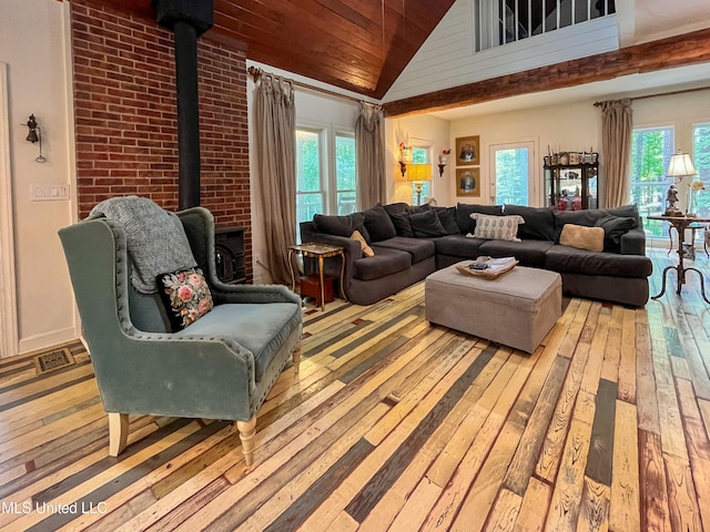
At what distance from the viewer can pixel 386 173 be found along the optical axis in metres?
6.00

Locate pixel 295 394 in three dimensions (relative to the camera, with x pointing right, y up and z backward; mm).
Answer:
(-340, -734, -2107)

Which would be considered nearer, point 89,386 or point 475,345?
point 89,386

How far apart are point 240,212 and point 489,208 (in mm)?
3189

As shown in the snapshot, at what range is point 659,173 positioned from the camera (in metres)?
5.96

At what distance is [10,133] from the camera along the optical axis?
251 cm

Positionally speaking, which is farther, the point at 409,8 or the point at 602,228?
the point at 409,8

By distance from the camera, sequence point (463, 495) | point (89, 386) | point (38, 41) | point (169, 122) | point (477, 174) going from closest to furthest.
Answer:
point (463, 495) → point (89, 386) → point (38, 41) → point (169, 122) → point (477, 174)

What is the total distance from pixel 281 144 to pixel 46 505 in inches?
145

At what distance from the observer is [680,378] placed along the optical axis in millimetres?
2156

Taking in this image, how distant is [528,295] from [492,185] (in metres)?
5.48

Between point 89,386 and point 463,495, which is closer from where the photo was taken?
point 463,495

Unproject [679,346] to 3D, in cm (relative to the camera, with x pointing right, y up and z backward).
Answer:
(226, -56, -256)

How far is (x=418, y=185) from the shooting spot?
664cm

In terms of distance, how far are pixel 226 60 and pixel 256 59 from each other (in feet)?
1.64

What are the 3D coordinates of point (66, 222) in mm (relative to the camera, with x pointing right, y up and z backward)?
(-2196, 333, -2795)

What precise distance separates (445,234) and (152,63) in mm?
3766

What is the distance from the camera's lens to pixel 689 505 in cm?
131

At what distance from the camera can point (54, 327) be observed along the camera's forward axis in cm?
284

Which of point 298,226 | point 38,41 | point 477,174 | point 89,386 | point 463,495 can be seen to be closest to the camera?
point 463,495

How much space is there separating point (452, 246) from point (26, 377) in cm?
409

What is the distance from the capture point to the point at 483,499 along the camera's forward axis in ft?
4.47

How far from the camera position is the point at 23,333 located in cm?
269
